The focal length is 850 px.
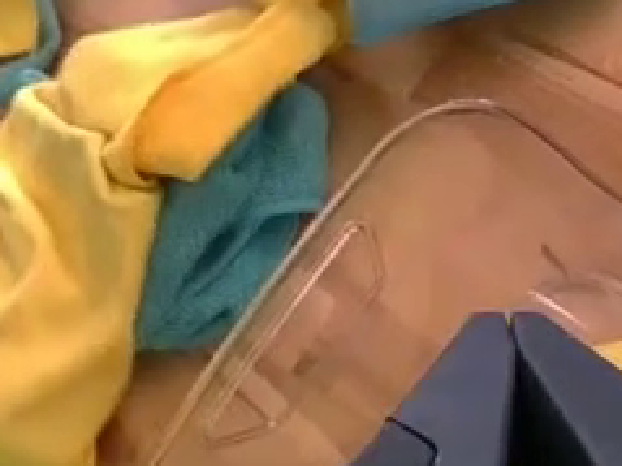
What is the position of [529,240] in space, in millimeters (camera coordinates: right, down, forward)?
(84, 3, 314)

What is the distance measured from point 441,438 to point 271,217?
0.303 m

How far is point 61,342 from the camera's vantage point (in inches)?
14.44

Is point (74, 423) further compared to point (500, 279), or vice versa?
point (74, 423)

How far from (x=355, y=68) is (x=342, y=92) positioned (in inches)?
0.50

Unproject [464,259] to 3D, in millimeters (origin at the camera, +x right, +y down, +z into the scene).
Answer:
(61, 10, 326)

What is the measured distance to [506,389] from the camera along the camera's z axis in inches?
3.15

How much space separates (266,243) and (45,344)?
0.098 meters

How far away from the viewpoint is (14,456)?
0.398 m

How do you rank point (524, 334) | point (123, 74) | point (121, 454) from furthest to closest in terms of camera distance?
1. point (121, 454)
2. point (123, 74)
3. point (524, 334)

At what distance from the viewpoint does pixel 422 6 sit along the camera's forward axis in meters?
0.334

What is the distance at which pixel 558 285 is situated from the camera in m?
0.301

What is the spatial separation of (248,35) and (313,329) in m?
0.124

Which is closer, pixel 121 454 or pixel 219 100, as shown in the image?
pixel 219 100

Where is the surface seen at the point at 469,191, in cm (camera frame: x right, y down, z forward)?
(6.5, -1.7, 33.5)

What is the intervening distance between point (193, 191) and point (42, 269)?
0.071m

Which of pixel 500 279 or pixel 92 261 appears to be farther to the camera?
pixel 92 261

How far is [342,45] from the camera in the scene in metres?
0.399

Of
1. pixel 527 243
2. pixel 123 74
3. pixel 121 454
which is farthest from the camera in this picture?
pixel 121 454

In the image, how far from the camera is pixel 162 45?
36.3 centimetres

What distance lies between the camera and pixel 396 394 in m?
0.324

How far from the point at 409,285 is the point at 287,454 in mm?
82

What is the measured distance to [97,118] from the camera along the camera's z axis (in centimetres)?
35.4
